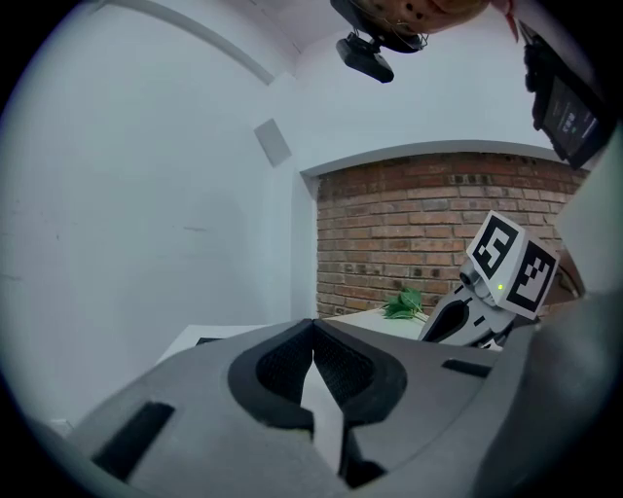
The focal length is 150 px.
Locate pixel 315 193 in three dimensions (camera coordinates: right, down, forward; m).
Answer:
(0.031, -0.328, 0.829)

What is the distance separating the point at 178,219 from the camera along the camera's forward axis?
394 millimetres

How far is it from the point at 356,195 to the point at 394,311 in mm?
561

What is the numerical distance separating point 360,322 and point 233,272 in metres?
0.525

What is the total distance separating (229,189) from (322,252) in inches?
21.84

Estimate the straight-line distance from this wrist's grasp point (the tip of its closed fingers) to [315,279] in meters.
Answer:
0.718

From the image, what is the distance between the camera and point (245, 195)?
0.621 metres

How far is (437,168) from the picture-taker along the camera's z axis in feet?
1.614

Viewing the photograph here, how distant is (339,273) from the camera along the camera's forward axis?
74.6 cm

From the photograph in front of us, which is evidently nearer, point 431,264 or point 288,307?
point 431,264

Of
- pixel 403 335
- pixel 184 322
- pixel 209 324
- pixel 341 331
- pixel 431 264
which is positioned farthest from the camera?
pixel 431 264

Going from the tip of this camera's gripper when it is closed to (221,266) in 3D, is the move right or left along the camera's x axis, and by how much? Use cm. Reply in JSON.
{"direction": "left", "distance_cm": 36.0}

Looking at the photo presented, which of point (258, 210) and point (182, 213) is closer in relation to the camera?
point (182, 213)

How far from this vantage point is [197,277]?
1.460 ft

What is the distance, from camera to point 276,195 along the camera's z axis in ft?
2.375

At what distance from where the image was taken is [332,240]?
774mm

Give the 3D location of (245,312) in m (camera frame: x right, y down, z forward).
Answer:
(-0.295, 0.292, 0.606)

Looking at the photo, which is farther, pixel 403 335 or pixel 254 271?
pixel 254 271

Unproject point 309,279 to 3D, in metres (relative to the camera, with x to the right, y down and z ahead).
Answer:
(-0.008, 0.168, 0.783)

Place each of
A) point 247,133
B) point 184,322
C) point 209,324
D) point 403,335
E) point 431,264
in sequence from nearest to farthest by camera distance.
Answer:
point 403,335, point 184,322, point 209,324, point 431,264, point 247,133

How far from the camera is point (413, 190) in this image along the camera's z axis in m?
0.560

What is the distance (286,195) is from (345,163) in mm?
325

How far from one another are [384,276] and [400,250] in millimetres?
140

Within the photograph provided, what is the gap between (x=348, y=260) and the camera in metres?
0.723

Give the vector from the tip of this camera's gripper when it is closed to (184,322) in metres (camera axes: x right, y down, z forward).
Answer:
(-0.446, 0.204, 0.275)

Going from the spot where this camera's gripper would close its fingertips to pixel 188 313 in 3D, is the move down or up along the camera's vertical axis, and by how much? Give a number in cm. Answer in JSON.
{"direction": "down", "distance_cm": 17.5}

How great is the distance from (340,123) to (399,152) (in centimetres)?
32.9
